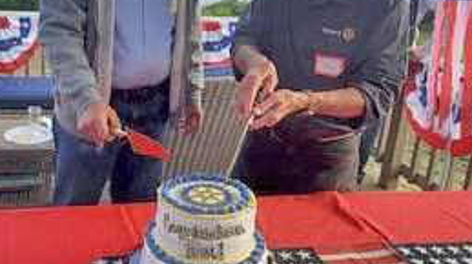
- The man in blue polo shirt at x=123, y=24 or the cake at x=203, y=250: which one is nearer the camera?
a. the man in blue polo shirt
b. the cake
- b
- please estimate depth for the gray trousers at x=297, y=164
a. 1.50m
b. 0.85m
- a
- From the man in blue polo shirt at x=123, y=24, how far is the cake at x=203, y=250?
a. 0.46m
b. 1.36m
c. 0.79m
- c
